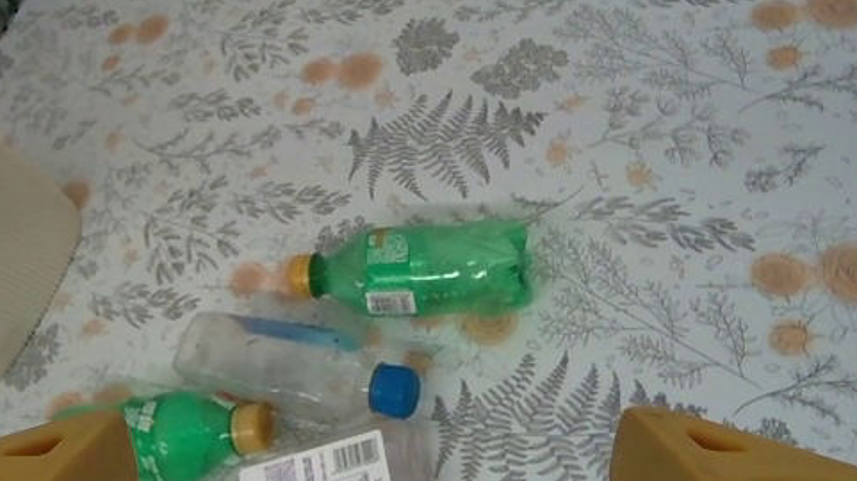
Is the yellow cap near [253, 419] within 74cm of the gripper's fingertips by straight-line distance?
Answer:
Yes
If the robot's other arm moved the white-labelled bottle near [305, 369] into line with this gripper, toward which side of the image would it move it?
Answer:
right
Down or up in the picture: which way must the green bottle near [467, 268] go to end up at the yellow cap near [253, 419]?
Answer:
down
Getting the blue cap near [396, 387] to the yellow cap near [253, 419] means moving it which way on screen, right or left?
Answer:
left
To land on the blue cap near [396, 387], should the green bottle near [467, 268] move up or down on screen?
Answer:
down
